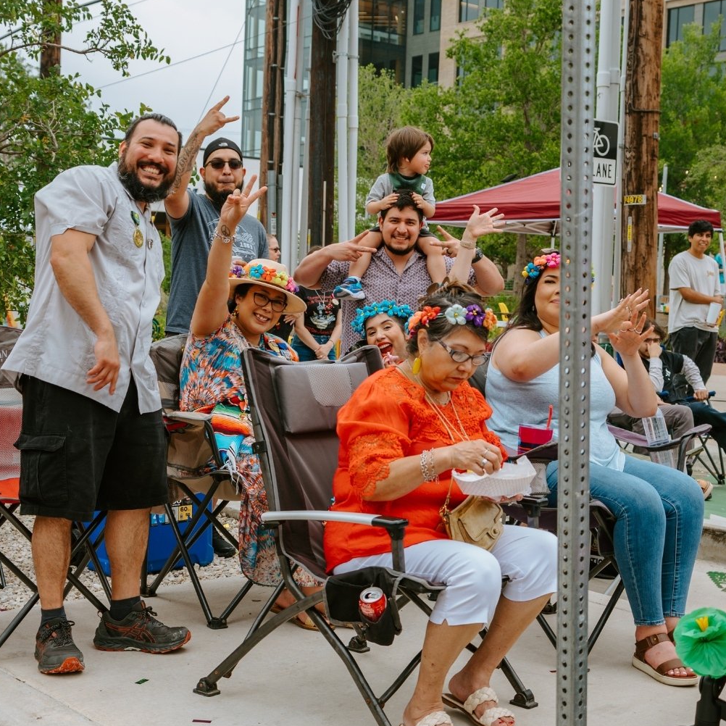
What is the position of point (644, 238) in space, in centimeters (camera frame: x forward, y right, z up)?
(807, 225, 100)

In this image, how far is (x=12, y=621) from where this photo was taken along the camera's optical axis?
11.8ft

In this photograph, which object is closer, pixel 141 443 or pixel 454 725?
pixel 454 725

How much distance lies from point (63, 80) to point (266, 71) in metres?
6.63

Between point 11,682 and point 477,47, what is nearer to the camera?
point 11,682

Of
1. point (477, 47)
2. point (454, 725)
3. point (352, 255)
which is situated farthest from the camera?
point (477, 47)

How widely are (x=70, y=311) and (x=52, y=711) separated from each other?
1288 millimetres

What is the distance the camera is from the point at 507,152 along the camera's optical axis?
88.4ft

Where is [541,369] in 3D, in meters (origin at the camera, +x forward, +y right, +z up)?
(3.78, 0.67, -0.03)

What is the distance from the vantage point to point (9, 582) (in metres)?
4.87

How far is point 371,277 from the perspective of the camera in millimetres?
4784

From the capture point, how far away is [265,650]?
12.4 feet

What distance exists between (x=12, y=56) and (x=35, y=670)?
12.9 ft

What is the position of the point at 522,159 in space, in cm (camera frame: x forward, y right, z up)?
(2612, 412, 528)

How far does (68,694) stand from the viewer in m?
3.23

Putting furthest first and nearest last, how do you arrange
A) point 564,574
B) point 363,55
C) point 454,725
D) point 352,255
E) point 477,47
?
point 363,55 → point 477,47 → point 352,255 → point 454,725 → point 564,574

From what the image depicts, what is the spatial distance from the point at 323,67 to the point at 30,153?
485 centimetres

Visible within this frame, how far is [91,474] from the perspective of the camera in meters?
3.42

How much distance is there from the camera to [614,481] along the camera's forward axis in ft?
11.9

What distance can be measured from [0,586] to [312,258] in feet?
7.02

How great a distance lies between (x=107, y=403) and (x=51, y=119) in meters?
2.92

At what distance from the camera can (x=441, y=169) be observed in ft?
88.4

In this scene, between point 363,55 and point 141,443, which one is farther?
point 363,55
